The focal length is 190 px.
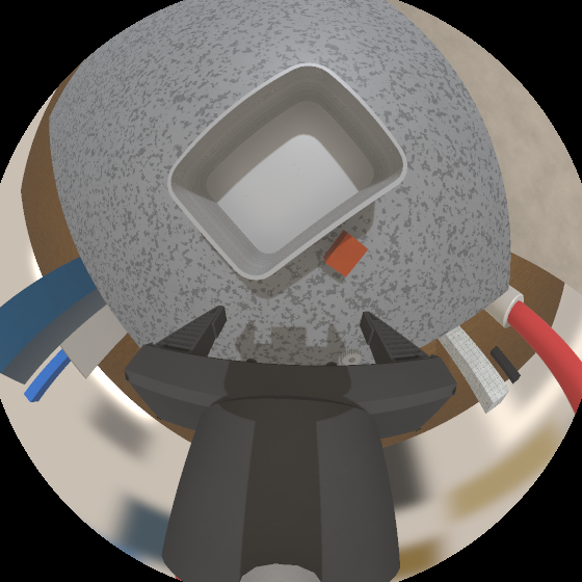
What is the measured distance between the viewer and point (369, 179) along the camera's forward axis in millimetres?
178

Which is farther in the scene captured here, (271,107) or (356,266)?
(356,266)

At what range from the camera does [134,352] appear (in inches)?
68.12

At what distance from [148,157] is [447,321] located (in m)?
0.537

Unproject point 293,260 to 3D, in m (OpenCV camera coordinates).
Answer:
(0.003, -0.037, 0.230)

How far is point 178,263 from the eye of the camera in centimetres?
24.0

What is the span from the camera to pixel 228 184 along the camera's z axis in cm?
18.9

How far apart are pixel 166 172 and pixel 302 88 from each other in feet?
0.628

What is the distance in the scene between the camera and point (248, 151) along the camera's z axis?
171 millimetres

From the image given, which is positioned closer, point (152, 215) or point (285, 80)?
point (285, 80)

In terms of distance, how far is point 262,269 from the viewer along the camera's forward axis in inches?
6.85

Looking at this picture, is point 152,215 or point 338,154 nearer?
point 338,154

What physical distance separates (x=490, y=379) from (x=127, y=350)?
3.477 meters

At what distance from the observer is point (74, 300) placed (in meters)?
0.465

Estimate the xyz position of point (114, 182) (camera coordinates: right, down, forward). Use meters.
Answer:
(-0.282, -0.174, 0.180)

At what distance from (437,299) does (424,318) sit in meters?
0.037

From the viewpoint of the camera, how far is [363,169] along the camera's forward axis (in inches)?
6.84
